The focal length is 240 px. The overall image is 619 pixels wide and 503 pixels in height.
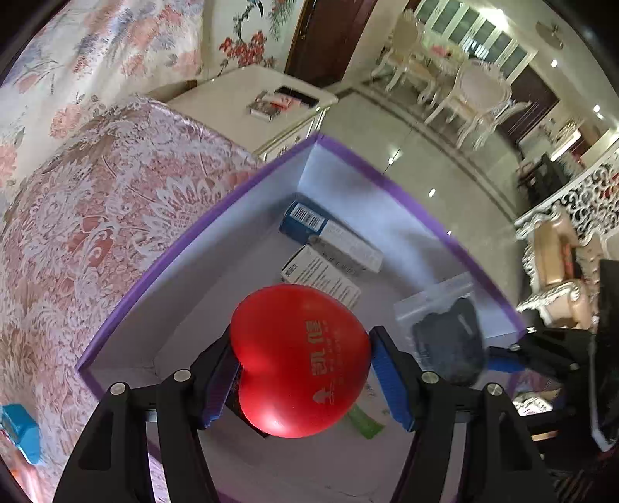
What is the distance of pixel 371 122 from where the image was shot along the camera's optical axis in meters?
1.615

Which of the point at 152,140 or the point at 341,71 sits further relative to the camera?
the point at 341,71

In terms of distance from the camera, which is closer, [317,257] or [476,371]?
[476,371]

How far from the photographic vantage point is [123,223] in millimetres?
216

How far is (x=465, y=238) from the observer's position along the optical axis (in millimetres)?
1443

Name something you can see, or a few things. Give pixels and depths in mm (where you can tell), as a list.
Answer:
- red heart-shaped foam toy (300, 360): 78 mm
- purple-rimmed white box (182, 247): 120 mm
- floral bedspread (96, 216)
- bag (445, 332): 138 mm

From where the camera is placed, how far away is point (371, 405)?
0.198 m

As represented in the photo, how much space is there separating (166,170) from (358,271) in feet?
0.881

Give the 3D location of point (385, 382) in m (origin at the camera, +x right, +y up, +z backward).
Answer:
(0.033, -0.048, -0.087)

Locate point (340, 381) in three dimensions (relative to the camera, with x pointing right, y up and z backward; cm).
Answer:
(1.3, -4.2, -8.1)

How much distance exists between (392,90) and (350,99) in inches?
34.20

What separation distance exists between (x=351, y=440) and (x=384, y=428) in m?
0.039

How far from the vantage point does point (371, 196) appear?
19.3cm

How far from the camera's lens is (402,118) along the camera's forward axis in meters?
1.807

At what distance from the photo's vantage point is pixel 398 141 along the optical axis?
1.617m

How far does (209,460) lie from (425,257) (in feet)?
0.795

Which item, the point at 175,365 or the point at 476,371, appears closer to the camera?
the point at 476,371

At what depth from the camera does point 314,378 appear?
77 mm
